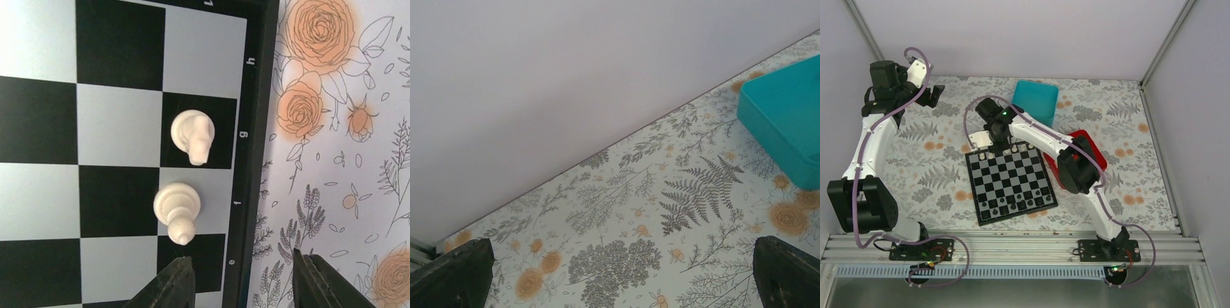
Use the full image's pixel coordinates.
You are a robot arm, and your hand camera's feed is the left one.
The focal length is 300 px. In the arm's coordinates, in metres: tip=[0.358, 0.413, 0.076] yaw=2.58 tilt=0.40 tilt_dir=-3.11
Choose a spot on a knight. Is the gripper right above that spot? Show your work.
Knight: at (193, 136)
Going straight down, the gripper lands at: (218, 219)
Gap right in the picture ~ -0.013 m
Gap up in the picture ~ 0.043 m
Picture right, in the arm's axes = (cos(yaw), sin(yaw)) = (cos(2.58), sin(2.58)) = (-0.846, 0.533)
Picture up, in the arm's axes = (-sin(yaw), cos(yaw)) = (-0.533, -0.846)
Move = gap right * picture right + gap up * picture up = -0.013 * (-0.846, 0.533) + 0.043 * (-0.533, -0.846) = (-0.012, -0.043) m
New position = tip + move = (0.358, 0.413) + (-0.012, -0.043) = (0.346, 0.370) m
Length of the move = sqrt((-0.012)**2 + (-0.043)**2) = 0.045 m
Lined up (within 0.02 m)? 0.045 >= 0.02, so no
